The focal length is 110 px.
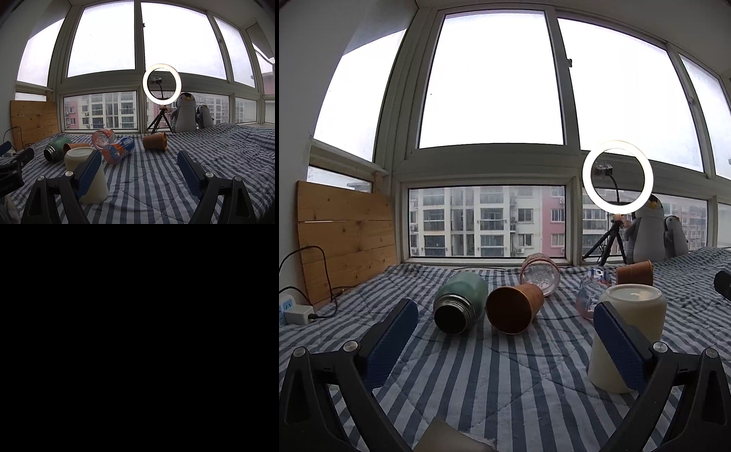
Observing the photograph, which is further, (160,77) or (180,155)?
(160,77)

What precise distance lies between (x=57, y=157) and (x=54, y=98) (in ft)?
2.27

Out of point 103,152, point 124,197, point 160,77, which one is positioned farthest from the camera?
point 160,77

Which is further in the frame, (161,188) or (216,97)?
(216,97)

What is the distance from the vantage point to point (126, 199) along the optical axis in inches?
6.23

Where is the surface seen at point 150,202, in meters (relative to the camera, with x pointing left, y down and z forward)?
(-0.022, 0.159, 0.150)

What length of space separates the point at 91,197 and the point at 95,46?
3.247 ft

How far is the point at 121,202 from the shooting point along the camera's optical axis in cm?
14.9

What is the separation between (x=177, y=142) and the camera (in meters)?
0.49

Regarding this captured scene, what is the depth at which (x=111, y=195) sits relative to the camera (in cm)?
16.7

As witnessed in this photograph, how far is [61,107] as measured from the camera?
797mm

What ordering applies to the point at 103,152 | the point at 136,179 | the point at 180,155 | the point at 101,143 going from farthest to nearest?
the point at 101,143 → the point at 103,152 → the point at 136,179 → the point at 180,155

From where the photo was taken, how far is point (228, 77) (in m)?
0.82

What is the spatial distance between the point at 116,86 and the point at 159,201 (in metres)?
0.73

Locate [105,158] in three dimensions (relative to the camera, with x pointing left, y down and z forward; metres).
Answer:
(0.099, 0.142, 0.316)

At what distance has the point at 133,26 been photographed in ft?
2.56

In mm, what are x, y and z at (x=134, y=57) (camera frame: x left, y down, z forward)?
(24, -422, 789)

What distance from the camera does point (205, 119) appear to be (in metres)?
0.71

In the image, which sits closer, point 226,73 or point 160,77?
point 160,77

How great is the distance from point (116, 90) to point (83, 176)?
763 millimetres

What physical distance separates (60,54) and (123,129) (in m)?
0.91

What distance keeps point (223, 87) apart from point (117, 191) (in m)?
1.08

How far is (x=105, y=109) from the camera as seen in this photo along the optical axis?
821 mm
